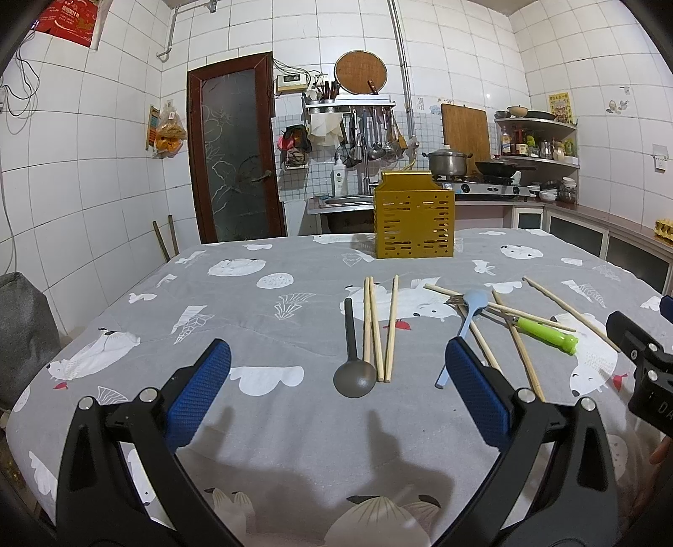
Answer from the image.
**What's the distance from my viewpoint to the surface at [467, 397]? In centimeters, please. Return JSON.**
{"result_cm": 8.1}

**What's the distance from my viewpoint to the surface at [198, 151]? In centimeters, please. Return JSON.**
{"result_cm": 151.8}

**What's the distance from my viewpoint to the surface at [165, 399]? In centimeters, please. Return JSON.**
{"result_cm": 6.2}

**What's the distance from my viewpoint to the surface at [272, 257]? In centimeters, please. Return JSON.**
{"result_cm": 53.8}

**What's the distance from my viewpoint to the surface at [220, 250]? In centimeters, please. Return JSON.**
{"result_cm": 61.3}

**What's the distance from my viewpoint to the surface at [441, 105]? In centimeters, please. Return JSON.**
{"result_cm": 154.1}

